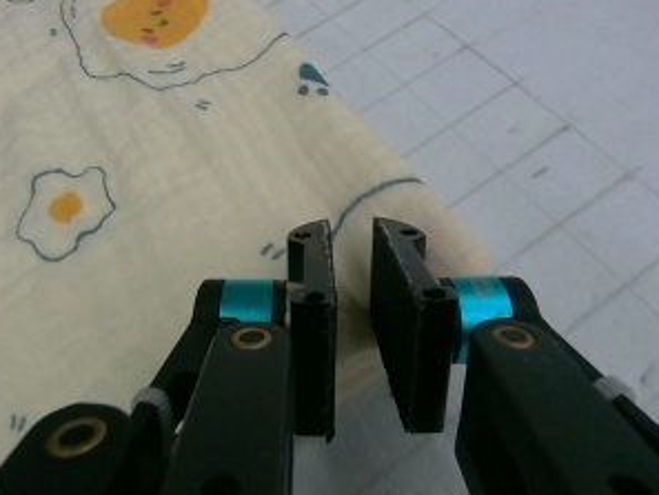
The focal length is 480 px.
Pick the nearer of the spot at pixel column 436, row 243 and the spot at pixel column 56, row 205.
The spot at pixel column 436, row 243
Work out how far the spot at pixel column 103, row 87 is from the camera's viewpoint. Report lengths in m.
Roughly 0.154 meters
From this vantage point, how far off is the spot at pixel column 107, row 316? Report lengths in m.
Roughly 0.118 meters
Is it the spot at pixel column 185, row 322 or the spot at pixel column 209, row 85 that's farther from the camera?
The spot at pixel column 209, row 85
Distance of the spot at pixel column 305, row 158 from the lens? Report lengths in m.
Roughly 0.134 meters
